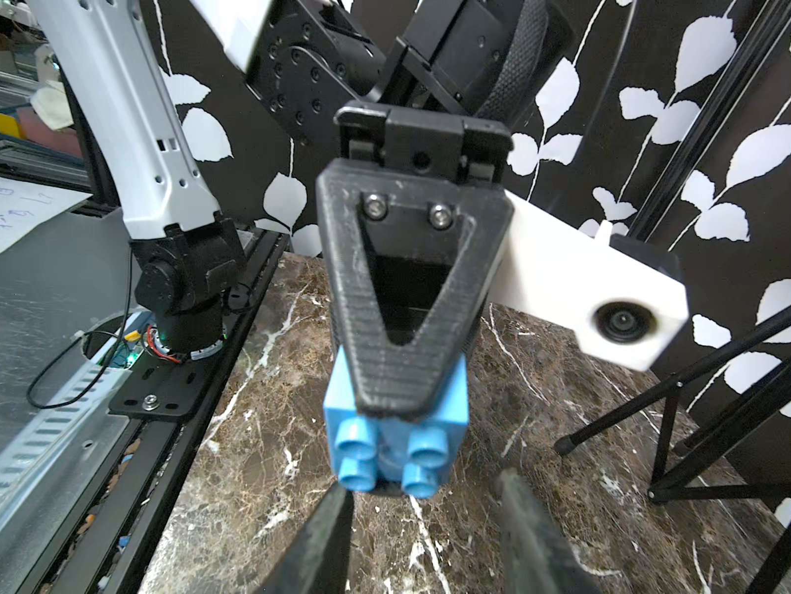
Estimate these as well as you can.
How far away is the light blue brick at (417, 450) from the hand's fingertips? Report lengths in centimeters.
Approximately 2.7 cm.
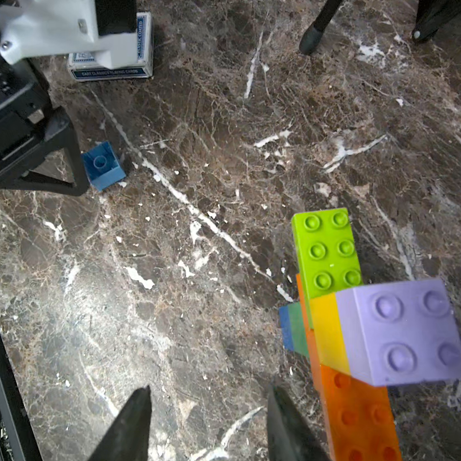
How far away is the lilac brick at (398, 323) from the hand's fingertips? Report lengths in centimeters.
Approximately 7.2 cm.
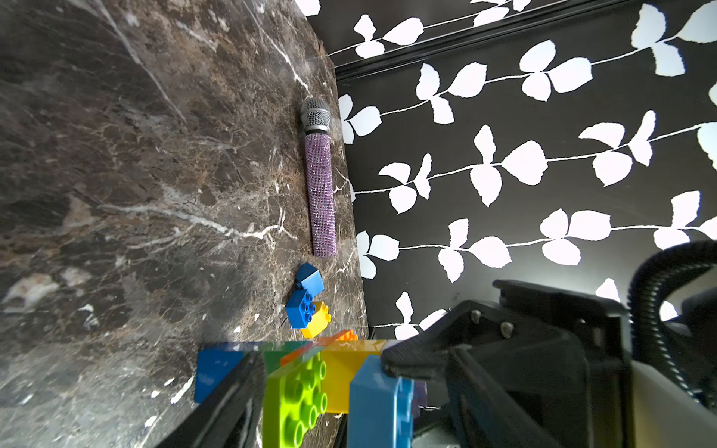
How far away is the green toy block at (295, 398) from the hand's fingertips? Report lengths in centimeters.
Approximately 4.1 cm.
